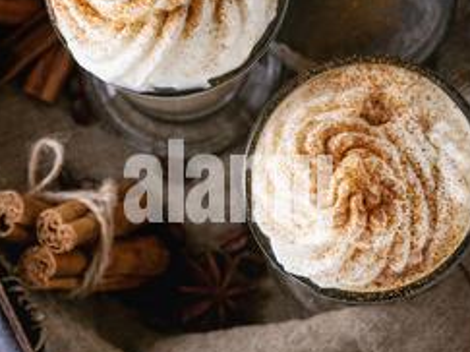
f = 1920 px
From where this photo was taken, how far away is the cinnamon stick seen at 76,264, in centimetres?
approximately 76.3 cm
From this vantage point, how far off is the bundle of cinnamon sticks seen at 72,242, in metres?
approximately 0.751 m
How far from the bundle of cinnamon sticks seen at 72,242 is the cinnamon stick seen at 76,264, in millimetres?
approximately 15 mm
